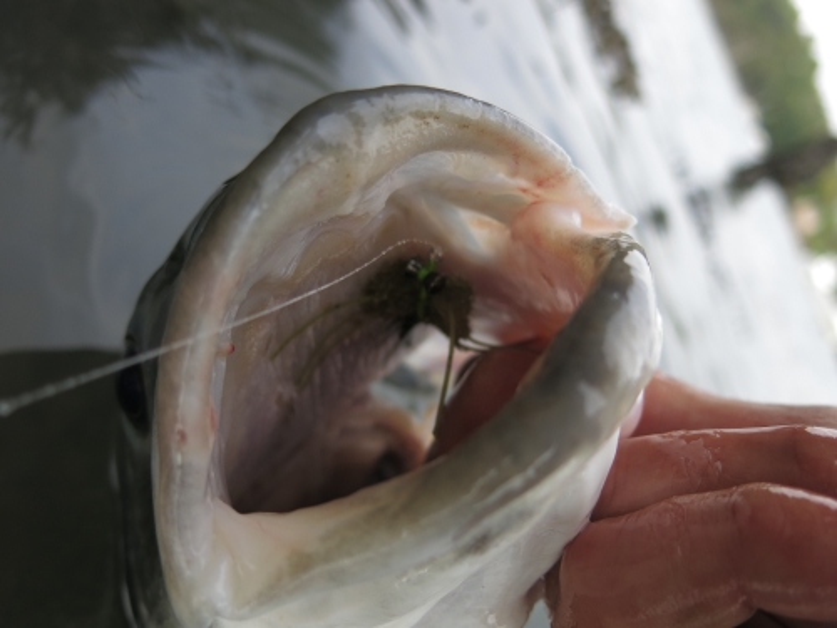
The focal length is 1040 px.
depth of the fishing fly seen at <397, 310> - 21.1 centimeters
